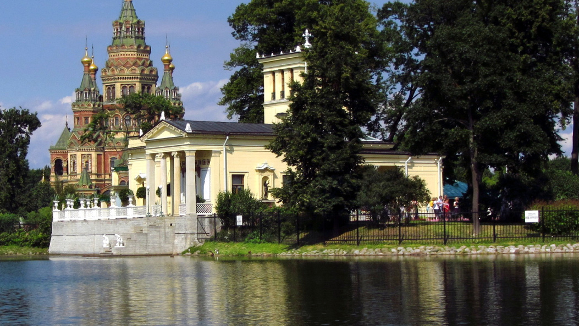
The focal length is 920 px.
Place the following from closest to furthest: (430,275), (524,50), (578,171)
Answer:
(430,275)
(524,50)
(578,171)

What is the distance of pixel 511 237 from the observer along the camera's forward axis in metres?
40.7

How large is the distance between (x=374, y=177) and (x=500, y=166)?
5.86 m

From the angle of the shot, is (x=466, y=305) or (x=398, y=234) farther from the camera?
(x=398, y=234)

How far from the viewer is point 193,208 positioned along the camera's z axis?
51946 mm

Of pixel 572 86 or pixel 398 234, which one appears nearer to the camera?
pixel 398 234

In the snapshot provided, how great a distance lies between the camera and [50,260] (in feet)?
167

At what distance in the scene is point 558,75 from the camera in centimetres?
5112

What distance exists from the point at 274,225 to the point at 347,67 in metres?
8.87

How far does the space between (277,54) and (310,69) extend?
20.8 m

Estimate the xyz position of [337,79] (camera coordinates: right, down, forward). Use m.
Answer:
(2.23, -3.90, 44.05)

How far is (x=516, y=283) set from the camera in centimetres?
2328

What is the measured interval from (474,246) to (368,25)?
2881 centimetres

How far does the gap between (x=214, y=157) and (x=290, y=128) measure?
1060 centimetres

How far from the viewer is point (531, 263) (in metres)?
32.2

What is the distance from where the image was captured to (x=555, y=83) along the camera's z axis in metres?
50.1

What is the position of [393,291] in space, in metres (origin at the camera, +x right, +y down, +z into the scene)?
(2.46, 3.06, 22.10)

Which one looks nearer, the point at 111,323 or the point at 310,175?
the point at 111,323

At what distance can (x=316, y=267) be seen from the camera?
33.8 metres

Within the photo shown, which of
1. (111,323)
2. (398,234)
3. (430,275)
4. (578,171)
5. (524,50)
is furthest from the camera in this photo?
(578,171)

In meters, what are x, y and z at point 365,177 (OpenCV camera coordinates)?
(3.65, 0.70, 44.83)

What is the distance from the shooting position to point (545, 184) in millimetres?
49520

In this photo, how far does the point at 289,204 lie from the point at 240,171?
11124 mm
